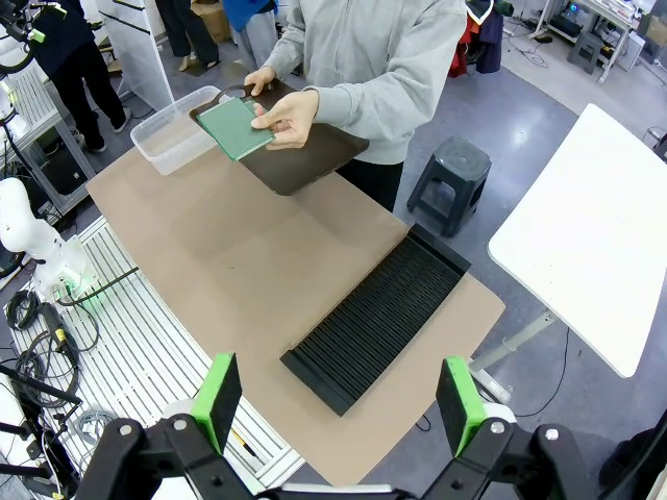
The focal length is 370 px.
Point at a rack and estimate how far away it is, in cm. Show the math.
Pixel: (375, 318)
Opposite edges: (352, 290), (407, 344)
Span in pixels = sqrt((407 - 352)^2 + (344 - 290)^2) = 77 px
True span ≈ 17.8 cm
Depth = focal length * true span / span in pixels = 370 * 17.8 / 77 = 85.5 cm
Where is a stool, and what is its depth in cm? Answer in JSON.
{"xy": [450, 177], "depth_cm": 174.3}
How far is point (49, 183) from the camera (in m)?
1.69
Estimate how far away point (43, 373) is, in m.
0.86
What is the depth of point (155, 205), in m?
1.00
